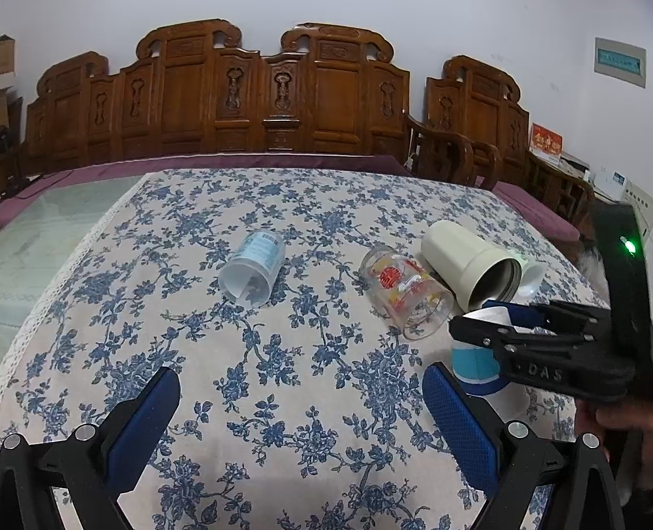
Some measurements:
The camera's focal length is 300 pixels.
what is distance between point x=445, y=133 and point x=351, y=432
1) 65.3 inches
2) 40.2 inches
-> 2)
Distance between point x=418, y=185 and point x=219, y=73 please
1) 4.4 inches
2) 41.0 inches
3) 9.2 inches
4) 19.4 inches
-> 2)
I want the one farther from the camera, point x=445, y=133 or point x=219, y=73.
1) point x=445, y=133
2) point x=219, y=73
-> 2)
In this photo, does point x=351, y=432 lie less than 20 inches from the point the shot was taken from?
1) No
2) Yes
-> 2)
If I'm looking through this camera, how far away is point x=364, y=76?
1) 74.4 inches
2) 47.5 inches
-> 2)
